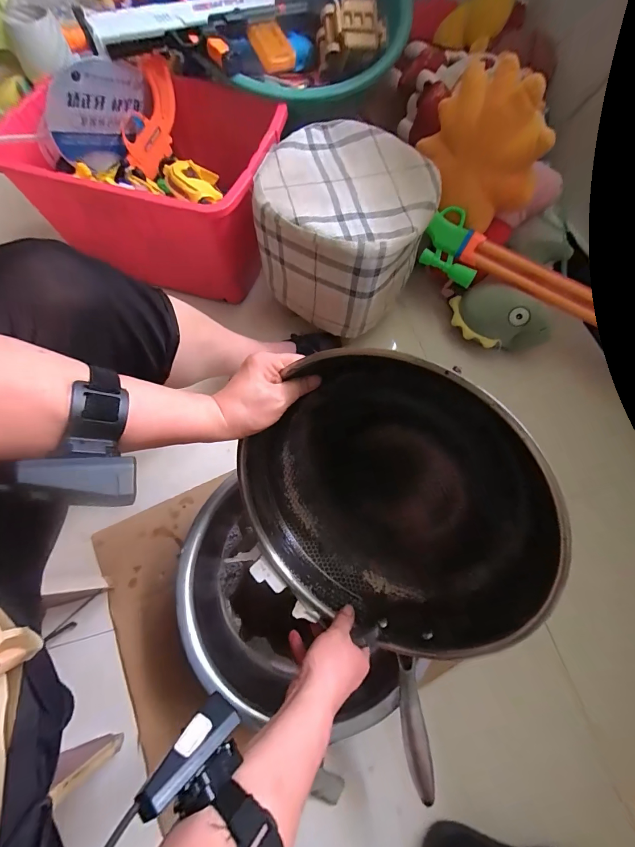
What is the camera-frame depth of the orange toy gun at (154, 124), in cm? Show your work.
Edges: (154, 53), (145, 179)
Real size across the line of sight ≈ 24.9 cm
Apparent size = √((154 - 145)² + (179 - 53)²) = 126 px
Focal length ≈ 350 px
Depth = focal length · real size / apparent size = 350 · 24.9 / 126 = 69.2 cm
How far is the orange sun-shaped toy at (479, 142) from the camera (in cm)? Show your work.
Edges: (481, 56), (481, 233)
Real size across the line of sight ≈ 31.8 cm
Apparent size = 233 - 56 = 177 px
Depth = focal length · real size / apparent size = 350 · 31.8 / 177 = 62.9 cm
